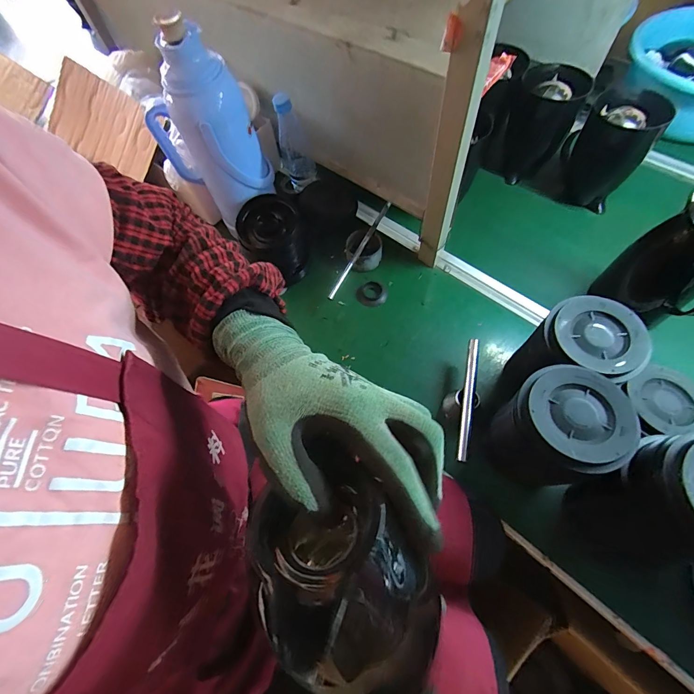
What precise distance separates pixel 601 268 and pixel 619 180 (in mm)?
175

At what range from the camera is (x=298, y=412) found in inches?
8.51

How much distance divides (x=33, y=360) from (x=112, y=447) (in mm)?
60

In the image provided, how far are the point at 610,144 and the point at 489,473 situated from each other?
61.3 centimetres

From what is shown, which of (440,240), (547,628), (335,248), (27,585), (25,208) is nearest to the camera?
(27,585)

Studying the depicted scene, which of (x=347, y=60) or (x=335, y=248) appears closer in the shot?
(x=347, y=60)

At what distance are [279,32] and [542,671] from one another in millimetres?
1164

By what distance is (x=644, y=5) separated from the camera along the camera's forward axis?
80.3 centimetres

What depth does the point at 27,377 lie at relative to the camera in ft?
0.563

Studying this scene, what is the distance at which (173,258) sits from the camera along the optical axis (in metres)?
0.323

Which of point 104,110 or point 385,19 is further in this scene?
point 104,110

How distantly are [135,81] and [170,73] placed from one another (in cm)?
37.6

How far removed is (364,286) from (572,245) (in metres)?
0.411

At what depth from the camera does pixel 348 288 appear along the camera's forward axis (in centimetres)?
74.0

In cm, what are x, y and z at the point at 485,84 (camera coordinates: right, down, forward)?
(17.4, -32.9, 44.1)

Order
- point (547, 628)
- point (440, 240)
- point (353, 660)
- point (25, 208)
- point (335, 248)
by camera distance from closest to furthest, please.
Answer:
point (25, 208) < point (353, 660) < point (547, 628) < point (440, 240) < point (335, 248)

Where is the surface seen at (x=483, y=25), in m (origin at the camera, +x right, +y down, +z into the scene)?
(0.141, -0.332, 0.364)

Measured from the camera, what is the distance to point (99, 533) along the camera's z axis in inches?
7.27

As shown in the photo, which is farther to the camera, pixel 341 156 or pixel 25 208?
pixel 341 156

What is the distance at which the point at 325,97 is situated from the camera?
61.2 cm

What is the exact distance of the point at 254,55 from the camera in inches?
24.49

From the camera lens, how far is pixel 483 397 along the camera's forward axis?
60.7 cm

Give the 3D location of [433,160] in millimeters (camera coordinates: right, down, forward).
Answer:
(149, -322, 608)
